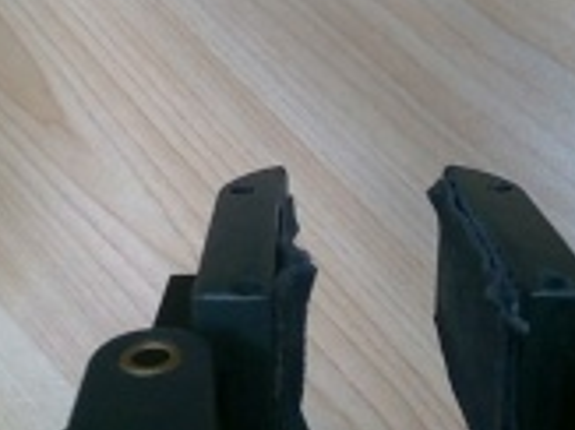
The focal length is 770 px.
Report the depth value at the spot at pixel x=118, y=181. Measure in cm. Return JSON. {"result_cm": 18.5}
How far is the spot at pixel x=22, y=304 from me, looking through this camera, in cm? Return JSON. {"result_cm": 18.3}
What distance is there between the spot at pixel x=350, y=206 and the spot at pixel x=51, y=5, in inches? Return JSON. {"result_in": 3.7}
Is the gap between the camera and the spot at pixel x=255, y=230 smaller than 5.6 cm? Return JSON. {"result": false}
